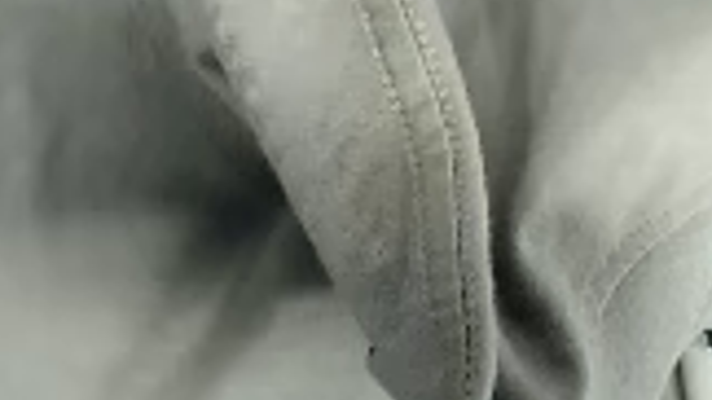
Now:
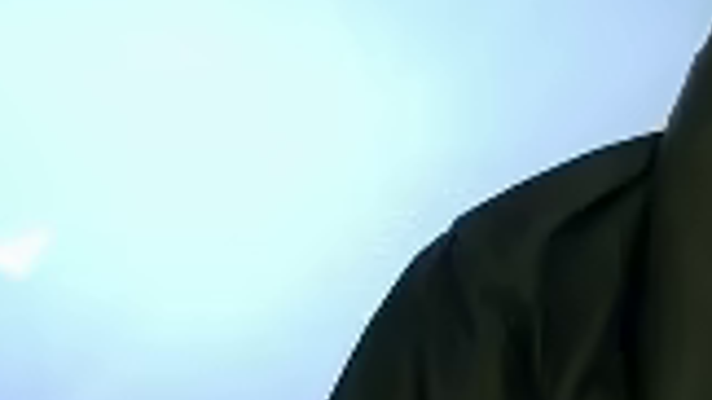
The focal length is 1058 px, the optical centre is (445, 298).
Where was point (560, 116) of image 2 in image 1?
out of view
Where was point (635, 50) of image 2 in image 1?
out of view
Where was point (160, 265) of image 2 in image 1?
out of view
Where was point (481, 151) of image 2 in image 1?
out of view
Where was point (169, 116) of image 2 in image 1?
out of view
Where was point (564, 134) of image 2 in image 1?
out of view
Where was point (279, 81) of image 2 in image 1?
out of view
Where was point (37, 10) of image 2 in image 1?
out of view
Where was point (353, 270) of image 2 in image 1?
out of view
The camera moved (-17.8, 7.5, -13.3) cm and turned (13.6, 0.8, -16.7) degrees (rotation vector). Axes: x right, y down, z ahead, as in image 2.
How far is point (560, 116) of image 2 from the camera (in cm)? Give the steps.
Match in image 1: out of view, so can't triangulate
Depth by eye ≈ 34.6 cm
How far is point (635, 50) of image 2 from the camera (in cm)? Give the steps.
Match in image 1: out of view, so can't triangulate
Depth by eye ≈ 35.0 cm
